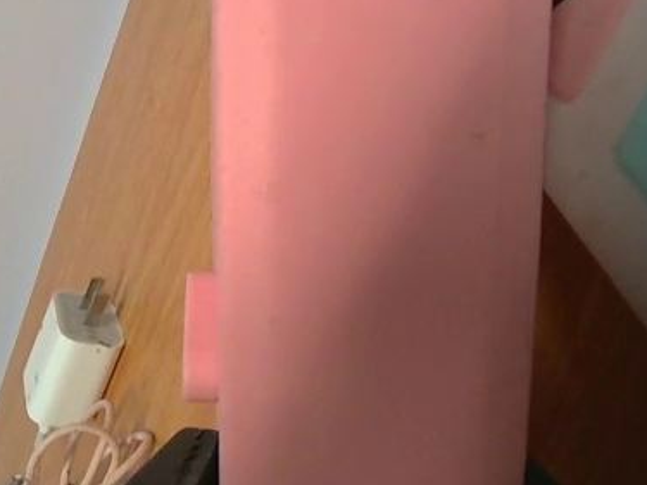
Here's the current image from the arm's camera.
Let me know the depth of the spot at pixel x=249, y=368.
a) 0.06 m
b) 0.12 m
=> a
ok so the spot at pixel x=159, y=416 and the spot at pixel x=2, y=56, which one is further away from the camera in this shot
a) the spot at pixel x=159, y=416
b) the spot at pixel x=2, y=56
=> b
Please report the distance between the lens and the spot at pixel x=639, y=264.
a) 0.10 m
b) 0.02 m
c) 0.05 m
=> a
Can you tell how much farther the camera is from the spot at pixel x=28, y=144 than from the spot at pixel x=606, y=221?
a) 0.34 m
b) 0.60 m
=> a
